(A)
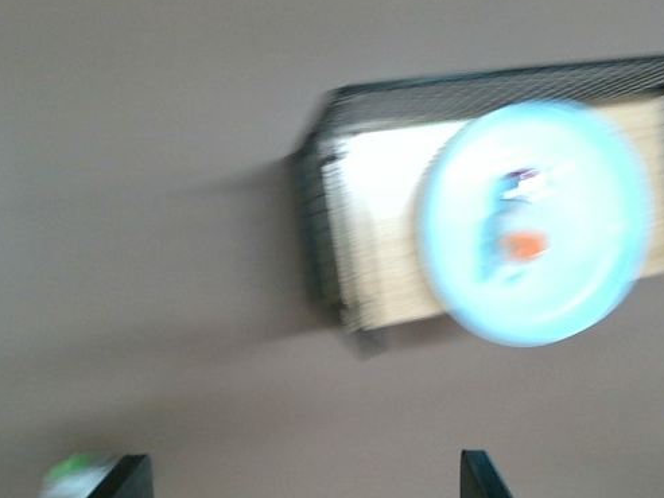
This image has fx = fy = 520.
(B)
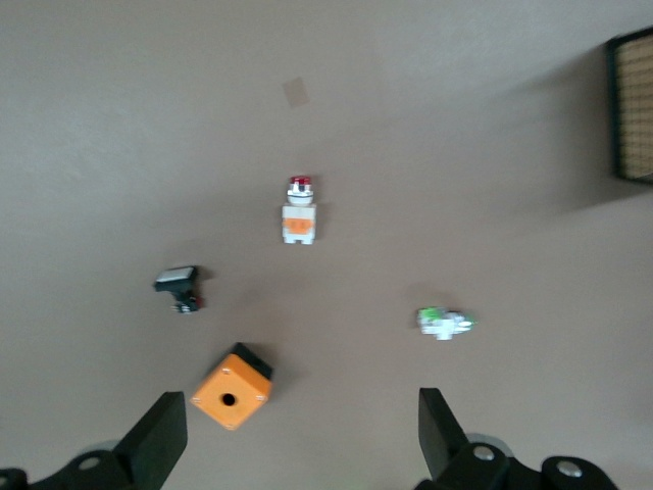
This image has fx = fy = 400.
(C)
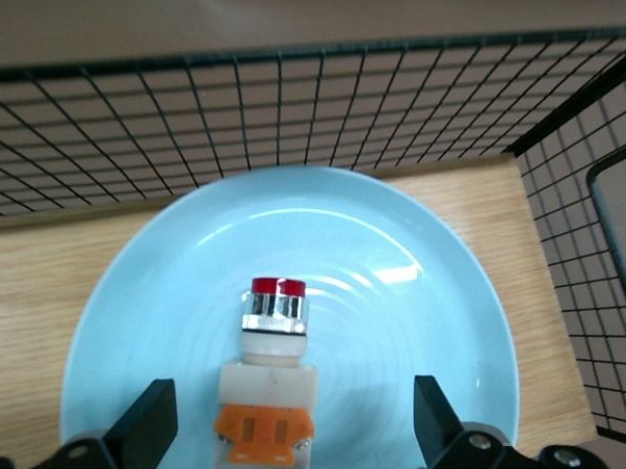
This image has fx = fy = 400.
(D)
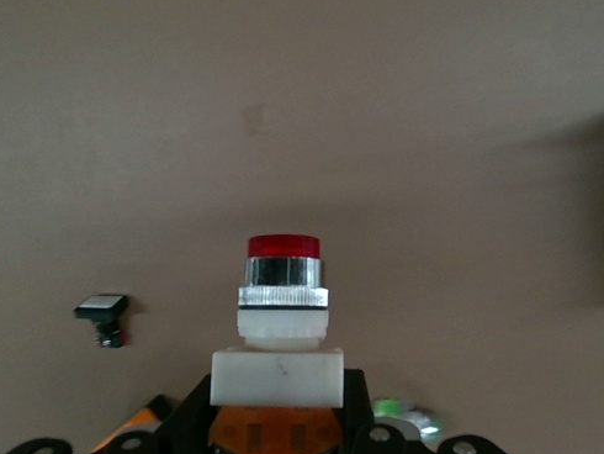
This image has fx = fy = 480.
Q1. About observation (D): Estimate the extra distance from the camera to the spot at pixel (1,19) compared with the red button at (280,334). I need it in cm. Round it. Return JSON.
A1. {"answer_cm": 39}

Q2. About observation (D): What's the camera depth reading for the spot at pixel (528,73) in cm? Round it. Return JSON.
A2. {"answer_cm": 42}

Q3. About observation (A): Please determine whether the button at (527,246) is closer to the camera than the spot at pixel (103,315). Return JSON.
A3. {"answer": true}

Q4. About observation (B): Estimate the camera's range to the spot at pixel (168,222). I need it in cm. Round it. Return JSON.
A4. {"answer_cm": 51}

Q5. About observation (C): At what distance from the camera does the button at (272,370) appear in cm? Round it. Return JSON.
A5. {"answer_cm": 18}

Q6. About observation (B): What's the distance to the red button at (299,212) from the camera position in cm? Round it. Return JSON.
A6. {"answer_cm": 48}

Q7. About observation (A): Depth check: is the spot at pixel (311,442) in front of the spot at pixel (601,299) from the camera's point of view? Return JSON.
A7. {"answer": false}

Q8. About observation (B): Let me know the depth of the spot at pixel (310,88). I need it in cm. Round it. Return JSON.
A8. {"answer_cm": 46}

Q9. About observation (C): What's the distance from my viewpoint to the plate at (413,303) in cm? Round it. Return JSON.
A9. {"answer_cm": 21}

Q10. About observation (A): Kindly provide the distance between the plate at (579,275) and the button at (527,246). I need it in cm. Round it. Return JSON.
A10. {"answer_cm": 5}

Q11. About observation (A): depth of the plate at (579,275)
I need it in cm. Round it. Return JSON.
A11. {"answer_cm": 41}

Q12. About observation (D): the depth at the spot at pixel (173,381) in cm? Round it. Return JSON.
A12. {"answer_cm": 57}

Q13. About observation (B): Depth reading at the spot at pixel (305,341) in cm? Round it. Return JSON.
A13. {"answer_cm": 57}

